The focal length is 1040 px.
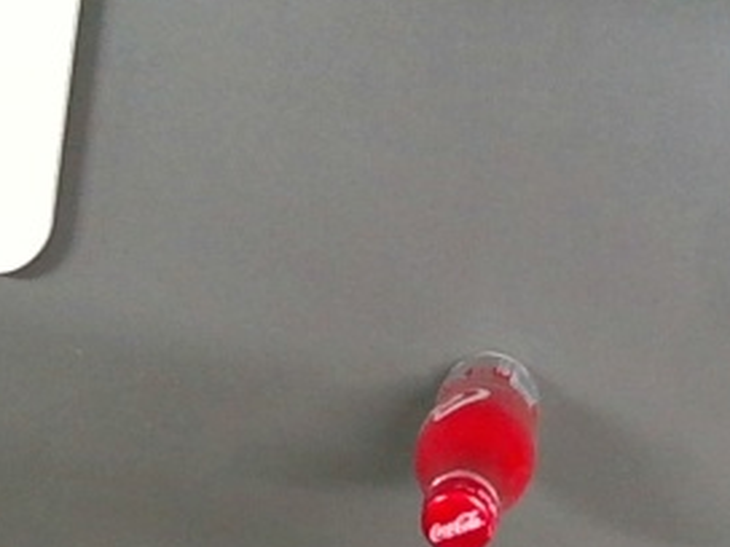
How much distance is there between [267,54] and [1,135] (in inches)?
5.72

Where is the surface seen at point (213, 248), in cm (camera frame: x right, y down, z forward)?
(-7.8, -1.2, 55.6)

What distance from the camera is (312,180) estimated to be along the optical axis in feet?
1.783

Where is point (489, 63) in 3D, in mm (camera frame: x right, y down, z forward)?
(62, -102, 522)

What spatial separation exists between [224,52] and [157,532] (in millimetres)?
262

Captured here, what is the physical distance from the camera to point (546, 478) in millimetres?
541

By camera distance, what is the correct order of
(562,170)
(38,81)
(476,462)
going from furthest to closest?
(38,81)
(562,170)
(476,462)

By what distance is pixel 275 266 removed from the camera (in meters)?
0.552

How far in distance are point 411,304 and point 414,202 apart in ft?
0.171

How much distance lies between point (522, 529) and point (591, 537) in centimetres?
3.8

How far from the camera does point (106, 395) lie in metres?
0.576

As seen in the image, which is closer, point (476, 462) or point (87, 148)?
point (476, 462)

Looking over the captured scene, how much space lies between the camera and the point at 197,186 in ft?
1.818

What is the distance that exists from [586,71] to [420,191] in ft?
0.332

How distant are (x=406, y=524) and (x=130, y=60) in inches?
11.02

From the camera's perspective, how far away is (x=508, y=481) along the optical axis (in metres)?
0.412

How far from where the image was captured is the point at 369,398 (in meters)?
0.552

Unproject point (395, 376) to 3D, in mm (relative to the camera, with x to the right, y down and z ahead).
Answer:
(17, 55, 549)

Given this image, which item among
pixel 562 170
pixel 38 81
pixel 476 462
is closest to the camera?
pixel 476 462

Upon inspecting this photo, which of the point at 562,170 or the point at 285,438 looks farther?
the point at 285,438

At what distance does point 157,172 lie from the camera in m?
0.556

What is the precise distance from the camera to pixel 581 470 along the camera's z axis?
0.538 meters
